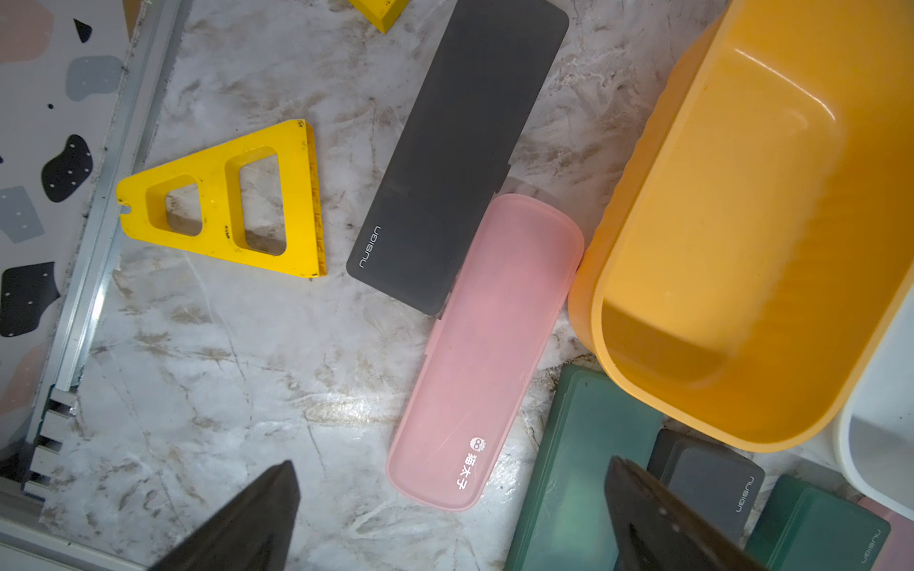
In the wrist view, how should the gripper be shifted to sit in line with the black pencil case at x=454, y=148 in inches?
Right by 0.1 in, up by 2.9 in
Along the gripper's pointing direction, would the black pencil case at x=454, y=148 lie beyond a 8.9 in advance? (yes/no)
No
